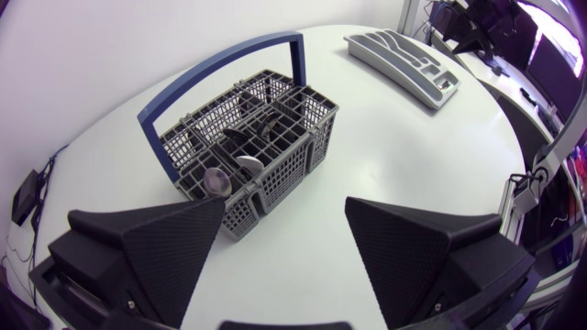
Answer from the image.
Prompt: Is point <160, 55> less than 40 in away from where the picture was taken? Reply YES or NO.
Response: YES

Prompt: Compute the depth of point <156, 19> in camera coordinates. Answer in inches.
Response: 16.4

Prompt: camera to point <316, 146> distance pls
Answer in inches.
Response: 11.6

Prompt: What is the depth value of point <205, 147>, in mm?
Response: 232

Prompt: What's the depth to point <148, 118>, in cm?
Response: 14.8

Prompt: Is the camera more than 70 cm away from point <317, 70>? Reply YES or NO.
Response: NO

